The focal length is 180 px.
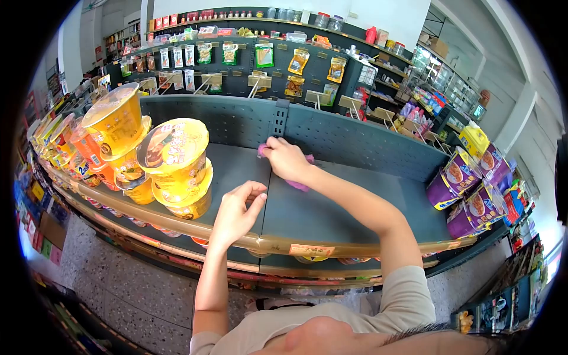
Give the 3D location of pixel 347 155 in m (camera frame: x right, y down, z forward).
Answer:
(0.163, -0.073, 0.523)

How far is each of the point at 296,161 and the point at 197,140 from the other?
0.209m

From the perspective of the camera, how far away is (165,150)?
0.778ft

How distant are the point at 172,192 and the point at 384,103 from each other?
399.2 cm

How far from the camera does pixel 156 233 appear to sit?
538 millimetres

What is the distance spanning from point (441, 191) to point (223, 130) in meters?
0.742

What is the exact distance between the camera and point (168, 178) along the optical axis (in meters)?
0.237

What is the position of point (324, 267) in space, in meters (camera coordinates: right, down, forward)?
(0.123, 0.331, 0.629)

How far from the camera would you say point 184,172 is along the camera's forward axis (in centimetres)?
24.5

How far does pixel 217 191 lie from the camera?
0.400 meters

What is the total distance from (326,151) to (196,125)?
1.162ft

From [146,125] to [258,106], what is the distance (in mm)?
268

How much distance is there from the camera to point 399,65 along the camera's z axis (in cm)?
275.7

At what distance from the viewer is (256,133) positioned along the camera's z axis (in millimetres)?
484

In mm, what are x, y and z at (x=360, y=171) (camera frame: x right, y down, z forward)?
(215, -27, 551)

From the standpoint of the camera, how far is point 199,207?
0.325 m

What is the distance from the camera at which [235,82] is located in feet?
5.261

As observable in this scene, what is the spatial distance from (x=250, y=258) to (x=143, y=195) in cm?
40.5
